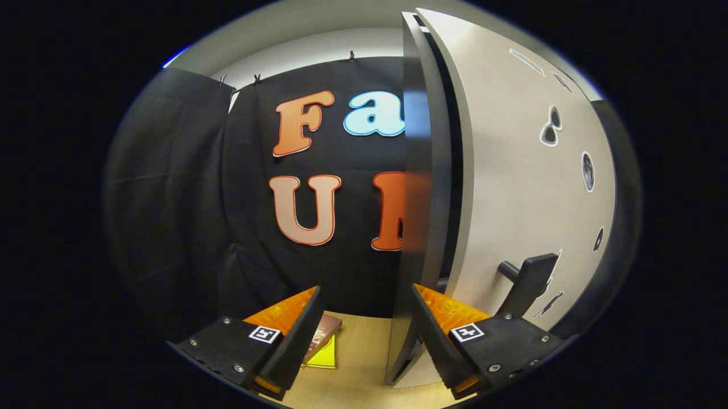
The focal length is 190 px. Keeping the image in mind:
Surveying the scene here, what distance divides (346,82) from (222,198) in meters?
0.778

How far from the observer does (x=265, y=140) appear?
0.617 metres

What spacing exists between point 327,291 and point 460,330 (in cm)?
66.5

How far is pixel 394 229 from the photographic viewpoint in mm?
564

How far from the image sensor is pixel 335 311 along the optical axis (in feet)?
2.104

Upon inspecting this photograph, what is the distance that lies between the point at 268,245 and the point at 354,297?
407mm

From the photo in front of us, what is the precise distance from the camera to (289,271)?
0.643 meters

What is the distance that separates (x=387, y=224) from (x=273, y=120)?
65.8cm

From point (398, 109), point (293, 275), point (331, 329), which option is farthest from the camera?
point (293, 275)

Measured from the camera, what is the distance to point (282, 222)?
62.7cm

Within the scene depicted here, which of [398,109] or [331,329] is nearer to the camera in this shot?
[331,329]

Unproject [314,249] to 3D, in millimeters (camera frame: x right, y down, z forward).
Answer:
(-191, 149, 621)

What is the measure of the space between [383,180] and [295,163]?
1.052 feet

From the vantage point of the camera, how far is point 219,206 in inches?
24.69

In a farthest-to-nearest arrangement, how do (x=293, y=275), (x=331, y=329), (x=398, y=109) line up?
(x=293, y=275)
(x=398, y=109)
(x=331, y=329)

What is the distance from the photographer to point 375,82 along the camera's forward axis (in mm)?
559

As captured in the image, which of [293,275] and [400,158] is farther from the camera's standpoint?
[293,275]

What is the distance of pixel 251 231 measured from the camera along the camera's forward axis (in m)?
0.648

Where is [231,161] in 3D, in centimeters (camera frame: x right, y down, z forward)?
(-61.6, -25.8, 63.8)

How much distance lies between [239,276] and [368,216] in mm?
653

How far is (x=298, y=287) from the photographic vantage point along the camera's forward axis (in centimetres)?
64.6

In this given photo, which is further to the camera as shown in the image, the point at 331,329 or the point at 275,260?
the point at 275,260

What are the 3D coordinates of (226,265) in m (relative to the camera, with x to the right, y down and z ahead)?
(-0.616, 0.267, 0.601)
